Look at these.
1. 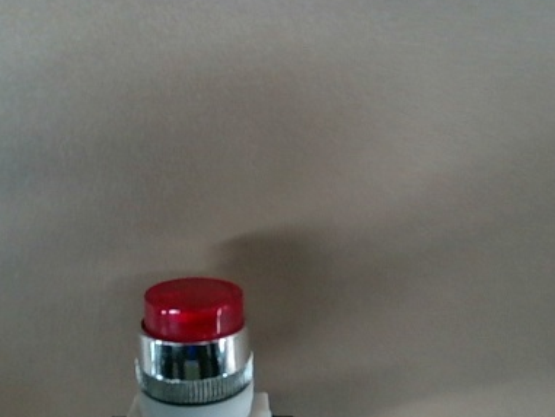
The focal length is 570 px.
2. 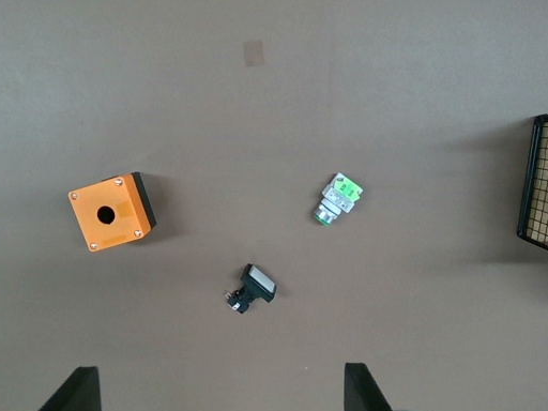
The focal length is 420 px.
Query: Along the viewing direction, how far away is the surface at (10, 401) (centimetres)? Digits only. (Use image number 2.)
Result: 59.3
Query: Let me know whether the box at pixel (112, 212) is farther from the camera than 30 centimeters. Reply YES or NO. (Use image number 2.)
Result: YES.
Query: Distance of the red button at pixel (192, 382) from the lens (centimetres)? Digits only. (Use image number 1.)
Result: 12.7
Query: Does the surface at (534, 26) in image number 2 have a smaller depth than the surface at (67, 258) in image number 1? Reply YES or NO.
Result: NO.
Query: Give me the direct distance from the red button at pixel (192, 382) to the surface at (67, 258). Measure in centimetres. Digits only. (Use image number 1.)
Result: 5.1
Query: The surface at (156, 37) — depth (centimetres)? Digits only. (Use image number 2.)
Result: 50.0
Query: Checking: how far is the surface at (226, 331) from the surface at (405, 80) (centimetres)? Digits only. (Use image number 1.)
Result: 7.3
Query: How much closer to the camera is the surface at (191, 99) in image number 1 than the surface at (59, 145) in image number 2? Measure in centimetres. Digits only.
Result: 38.5
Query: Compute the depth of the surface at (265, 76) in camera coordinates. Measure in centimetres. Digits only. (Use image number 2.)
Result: 51.2
